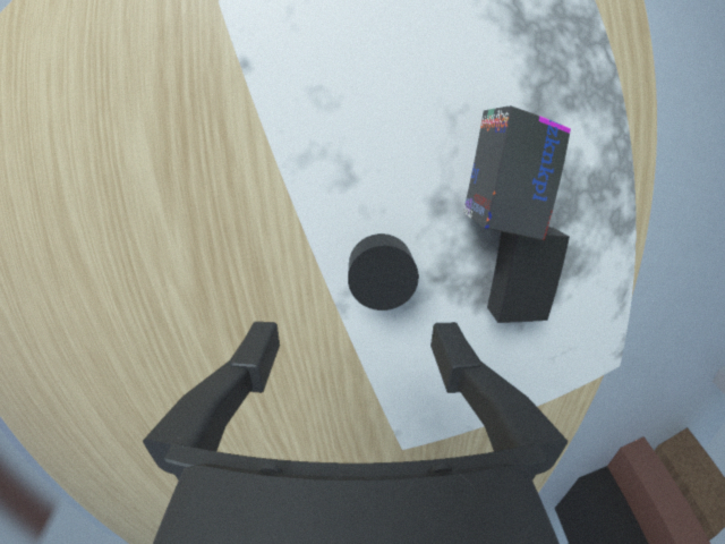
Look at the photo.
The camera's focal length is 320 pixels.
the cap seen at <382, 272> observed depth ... 17.9 centimetres.
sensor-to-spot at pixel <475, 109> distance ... 16.4 centimetres.
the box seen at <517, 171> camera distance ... 14.2 centimetres.
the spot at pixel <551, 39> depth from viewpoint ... 14.1 centimetres.
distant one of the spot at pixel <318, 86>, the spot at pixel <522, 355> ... The spot at pixel <522, 355>.
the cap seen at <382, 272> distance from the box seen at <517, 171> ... 9.2 centimetres.
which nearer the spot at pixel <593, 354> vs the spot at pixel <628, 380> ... The spot at pixel <593, 354>.
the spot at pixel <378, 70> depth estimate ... 15.5 centimetres.
